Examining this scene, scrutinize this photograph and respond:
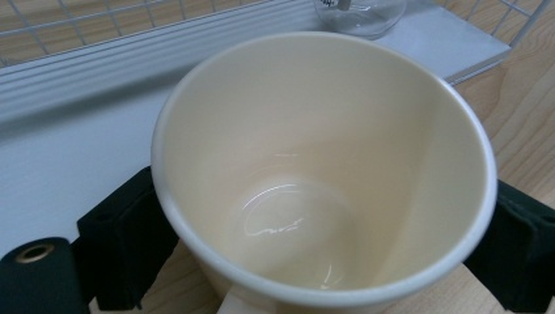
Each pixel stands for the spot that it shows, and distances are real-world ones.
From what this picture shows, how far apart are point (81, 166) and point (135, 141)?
2.9 centimetres

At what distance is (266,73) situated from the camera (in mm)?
96

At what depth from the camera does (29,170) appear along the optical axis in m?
0.145

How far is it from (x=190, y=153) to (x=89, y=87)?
142 mm

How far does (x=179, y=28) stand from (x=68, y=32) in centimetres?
10.1

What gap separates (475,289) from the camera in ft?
0.441

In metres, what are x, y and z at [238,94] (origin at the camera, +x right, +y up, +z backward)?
(-0.013, 0.021, -0.096)

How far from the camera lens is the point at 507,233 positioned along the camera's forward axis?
6.7 cm

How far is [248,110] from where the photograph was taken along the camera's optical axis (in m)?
0.101

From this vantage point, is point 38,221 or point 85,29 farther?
point 85,29

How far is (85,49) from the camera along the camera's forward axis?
0.666 feet

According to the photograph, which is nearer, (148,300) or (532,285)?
(532,285)

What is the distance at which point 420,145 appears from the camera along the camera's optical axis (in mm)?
90

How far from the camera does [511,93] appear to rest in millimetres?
216

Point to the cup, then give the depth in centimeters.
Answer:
(327,162), 13.1 centimeters

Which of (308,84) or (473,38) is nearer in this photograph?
(308,84)

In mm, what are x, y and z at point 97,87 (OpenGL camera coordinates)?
(-116, 45, -181)

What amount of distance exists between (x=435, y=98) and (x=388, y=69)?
0.057ft
